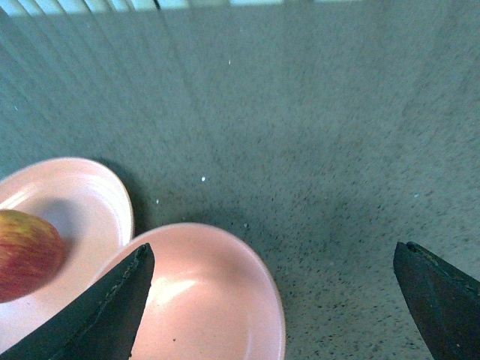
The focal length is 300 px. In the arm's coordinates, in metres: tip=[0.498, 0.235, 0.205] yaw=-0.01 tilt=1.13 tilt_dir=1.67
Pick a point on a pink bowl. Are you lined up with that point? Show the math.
Pink bowl: at (218, 301)
Spot straight below the gripper: (293, 323)
Offset right in the image ≈ -0.056 m
Offset up in the image ≈ 0.015 m
Image right, in the arm's axes = (cos(yaw), sin(yaw)) = (cos(-0.01), sin(-0.01)) = (1.000, -0.010)
Image up, in the arm's axes = (-sin(yaw), cos(yaw)) = (0.010, 1.000)
Move = offset right × image right + offset up × image up = -0.056 × (1.000, -0.010) + 0.015 × (0.010, 1.000) = (-0.056, 0.016) m
New position = tip + move = (0.498, 0.235) + (-0.056, 0.016) = (0.442, 0.251) m
Distance to move = √((-0.056)² + 0.016²) = 0.058 m
Lined up (within 0.02 m)? 0.058 ≥ 0.02, so no
